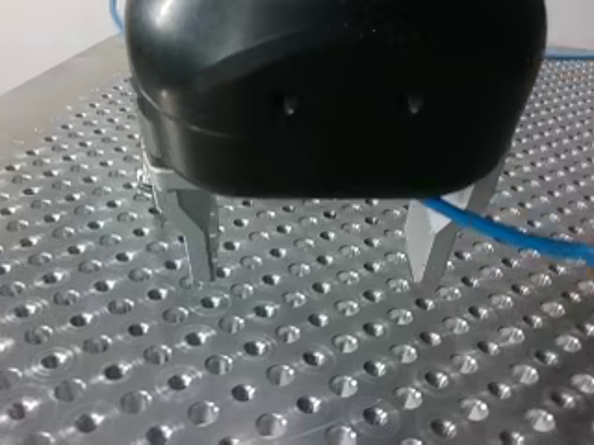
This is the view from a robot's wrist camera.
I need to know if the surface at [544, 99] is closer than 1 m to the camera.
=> Yes
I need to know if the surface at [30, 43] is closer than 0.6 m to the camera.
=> No
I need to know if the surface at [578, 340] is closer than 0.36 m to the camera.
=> Yes
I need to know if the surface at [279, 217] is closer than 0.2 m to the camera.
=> No
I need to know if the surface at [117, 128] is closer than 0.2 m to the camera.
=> No
